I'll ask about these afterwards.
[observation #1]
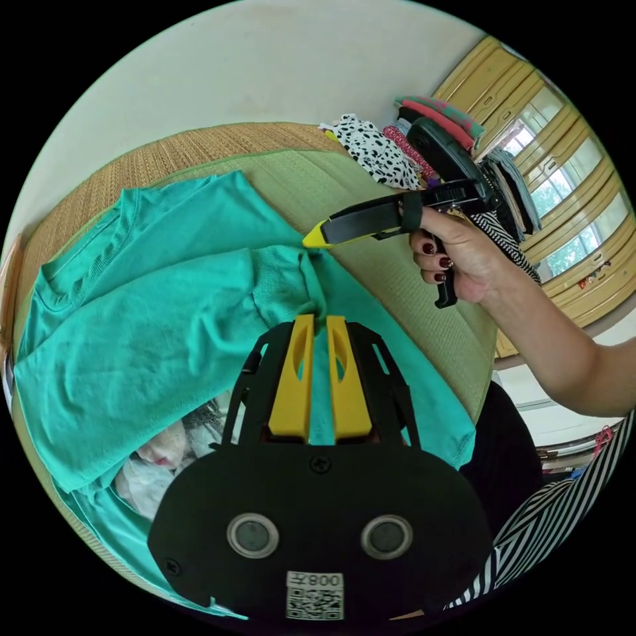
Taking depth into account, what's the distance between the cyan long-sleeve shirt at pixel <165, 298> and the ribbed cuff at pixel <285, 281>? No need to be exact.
Looks like 12 cm.

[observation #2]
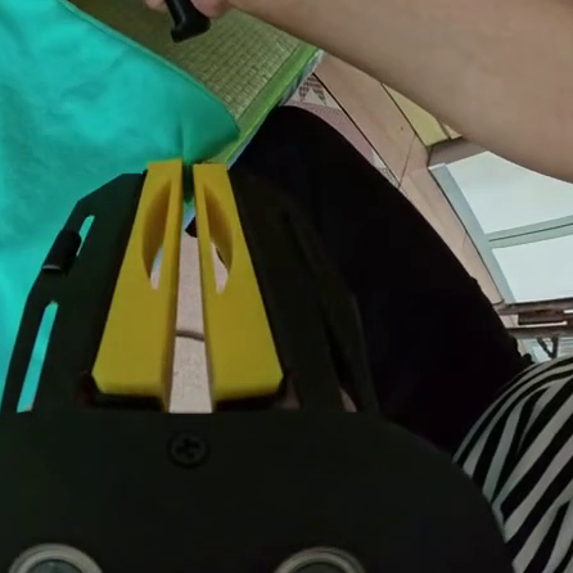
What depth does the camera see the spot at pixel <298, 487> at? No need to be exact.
The camera is 6 cm from the spot at pixel <298, 487>.

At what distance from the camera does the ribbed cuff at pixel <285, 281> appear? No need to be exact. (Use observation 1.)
That's 19 cm.

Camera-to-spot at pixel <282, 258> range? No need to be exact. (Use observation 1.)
About 19 cm.

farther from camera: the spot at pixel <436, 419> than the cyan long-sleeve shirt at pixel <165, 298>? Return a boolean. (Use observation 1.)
true

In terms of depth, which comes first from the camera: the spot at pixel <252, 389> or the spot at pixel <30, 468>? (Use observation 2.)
Pretty sure it's the spot at pixel <30, 468>.

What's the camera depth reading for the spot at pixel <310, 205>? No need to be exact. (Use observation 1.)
It's roughly 28 cm from the lens.

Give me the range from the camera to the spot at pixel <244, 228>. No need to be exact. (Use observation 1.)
It's roughly 22 cm from the lens.

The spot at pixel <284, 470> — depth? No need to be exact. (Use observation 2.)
Maybe 6 cm.

